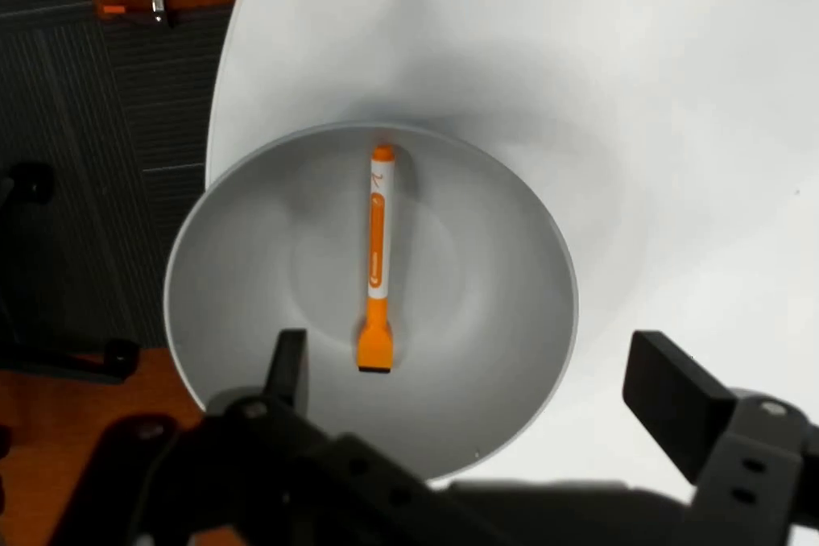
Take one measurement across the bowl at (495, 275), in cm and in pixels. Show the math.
Real size ≈ 16.8 cm
Opposite edges: (182, 227), (571, 351)
Apparent size = √((571 - 182)² + (351 - 227)²) = 408 px
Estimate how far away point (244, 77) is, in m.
0.27
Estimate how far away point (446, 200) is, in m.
0.28
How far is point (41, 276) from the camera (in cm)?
115.7
